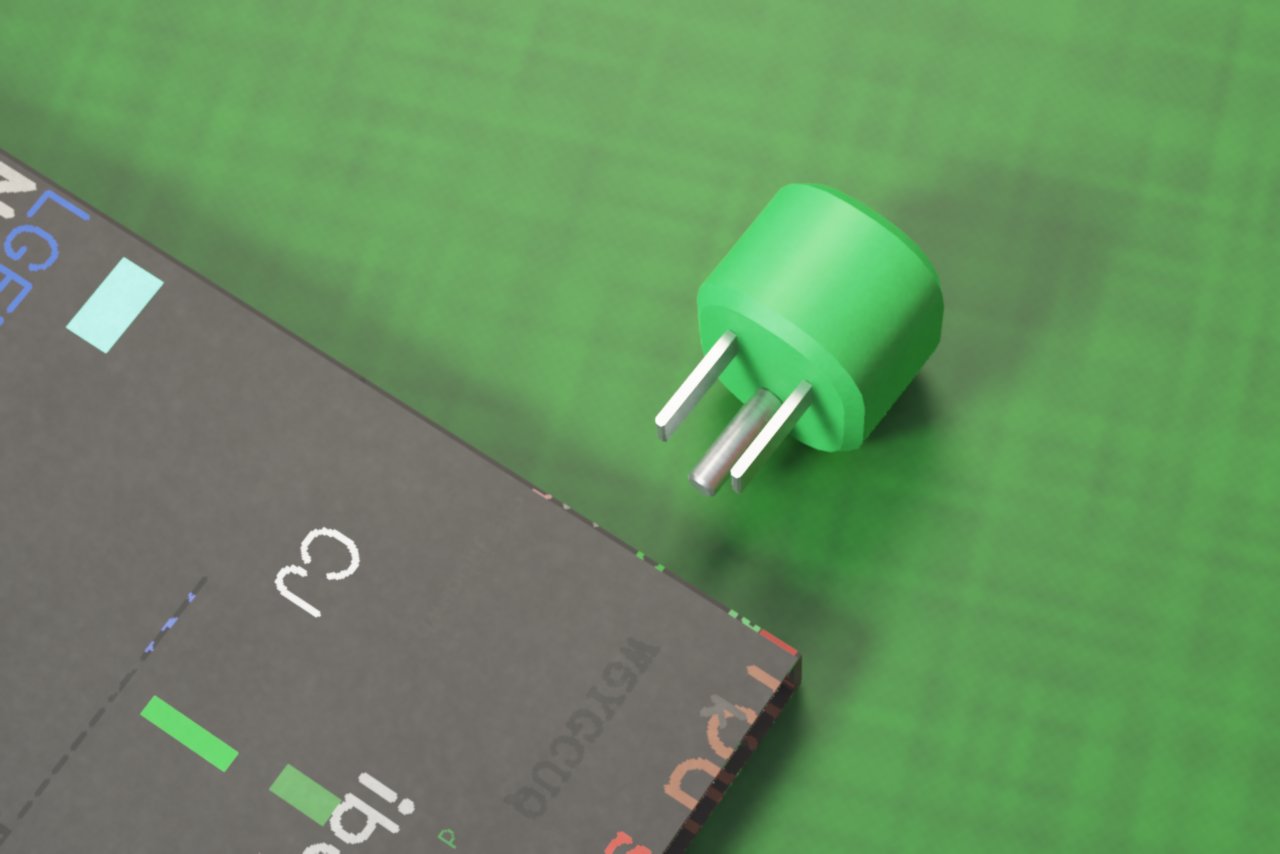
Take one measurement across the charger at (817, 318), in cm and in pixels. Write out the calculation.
Physical size ≈ 4.5 cm
Edges: (690, 482), (891, 224)
Apparent size = √((891 - 690)² + (482 - 224)²) = 327 px
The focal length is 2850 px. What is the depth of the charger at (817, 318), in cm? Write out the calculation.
Depth = focal length · physical size / apparent size = 2850 · 4.5 / 327 = 39.2 cm
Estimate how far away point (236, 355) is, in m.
0.405
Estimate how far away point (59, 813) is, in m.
0.380
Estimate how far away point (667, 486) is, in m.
0.408
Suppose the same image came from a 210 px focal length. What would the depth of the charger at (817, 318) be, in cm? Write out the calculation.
Depth = focal length · physical size / apparent size = 210 · 4.5 / 327 = 2.9 cm
